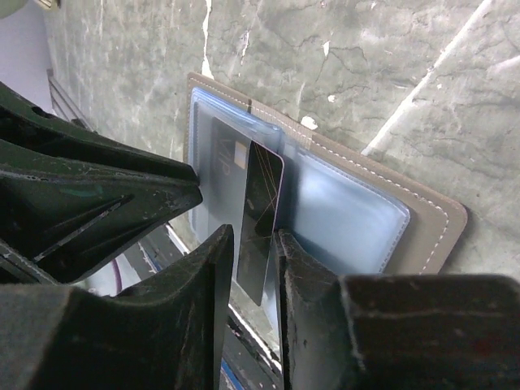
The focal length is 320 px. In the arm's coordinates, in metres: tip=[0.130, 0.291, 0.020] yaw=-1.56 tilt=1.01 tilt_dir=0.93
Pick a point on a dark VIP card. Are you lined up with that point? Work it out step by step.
Dark VIP card: at (264, 164)
Where the gripper would land, going straight down: (259, 228)
Gap right in the picture ≈ 0.005 m
Gap up in the picture ≈ 0.032 m
Picture right, in the arm's axes = (cos(yaw), sin(yaw)) = (cos(-1.56), sin(-1.56)) = (0.011, -1.000)
Picture up, in the arm's axes = (-sin(yaw), cos(yaw)) = (1.000, 0.011)
Move = gap right * picture right + gap up * picture up = 0.005 * (0.011, -1.000) + 0.032 * (1.000, 0.011) = (0.032, -0.005) m
New position = tip + move = (0.130, 0.291) + (0.032, -0.005) = (0.162, 0.286) m
Distance to move = sqrt(0.032^2 + (-0.005)^2) = 0.032 m
Lined up (within 0.02 m)? 0.032 >= 0.02, so no
